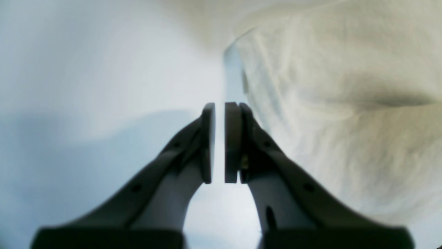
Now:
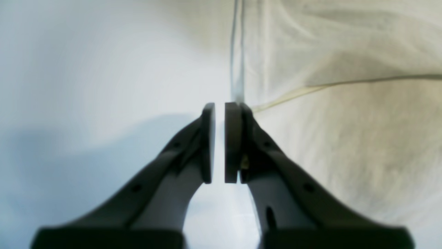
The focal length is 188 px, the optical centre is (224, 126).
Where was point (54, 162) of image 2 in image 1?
[75, 125]
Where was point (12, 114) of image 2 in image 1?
[33, 72]
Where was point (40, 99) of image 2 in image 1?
[62, 56]
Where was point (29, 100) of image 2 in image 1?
[50, 57]
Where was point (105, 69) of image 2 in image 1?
[132, 24]
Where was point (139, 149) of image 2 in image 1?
[164, 115]
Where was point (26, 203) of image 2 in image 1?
[45, 166]
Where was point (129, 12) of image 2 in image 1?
out of view
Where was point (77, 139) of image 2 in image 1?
[100, 101]
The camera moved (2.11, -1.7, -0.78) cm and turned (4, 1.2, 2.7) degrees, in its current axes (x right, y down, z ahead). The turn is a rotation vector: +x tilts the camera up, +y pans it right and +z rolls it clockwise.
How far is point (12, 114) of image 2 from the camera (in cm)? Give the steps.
Match in image 1: (33, 72)
Lens distortion: too large to triangulate
Depth by eye ≈ 16.7 cm
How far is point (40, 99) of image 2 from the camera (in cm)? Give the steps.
Match in image 1: (62, 56)
Lens distortion: small
Without the rotation = (62, 56) rotated by (-4, -1.2, -2.7) degrees = (56, 77)
Shift in y = 77 - 99 = -22 px
Pixels from centre = 77 - 126 = -49 px
Depth = (focal length * move down - pixels from centre * move ahead) / shift = (188 * (-1.7) - (-49) * (-0.78)) / (-22) = (-319.6 - 38.22) / (-22) = -357.82 / (-22) = 16.3 cm
